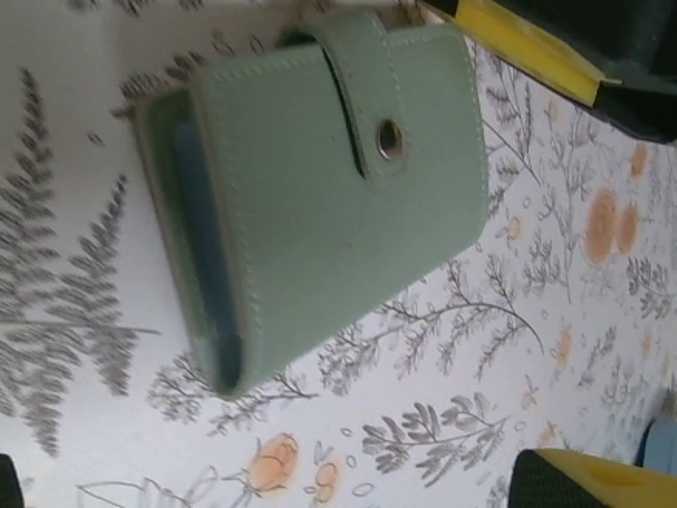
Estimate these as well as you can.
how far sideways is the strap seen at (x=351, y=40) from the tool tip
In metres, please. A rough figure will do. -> Probably 0.02 m right.
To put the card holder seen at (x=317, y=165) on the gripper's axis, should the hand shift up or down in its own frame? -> It's up in the gripper's frame.
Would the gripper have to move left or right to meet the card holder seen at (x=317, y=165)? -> Right, no doubt.
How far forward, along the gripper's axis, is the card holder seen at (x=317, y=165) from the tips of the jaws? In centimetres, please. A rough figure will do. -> Estimated 6 cm.
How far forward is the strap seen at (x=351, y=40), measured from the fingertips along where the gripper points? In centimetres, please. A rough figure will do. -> Roughly 8 cm.
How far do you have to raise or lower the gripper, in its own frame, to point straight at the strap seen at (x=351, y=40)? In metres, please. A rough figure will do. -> Go 0.06 m up.
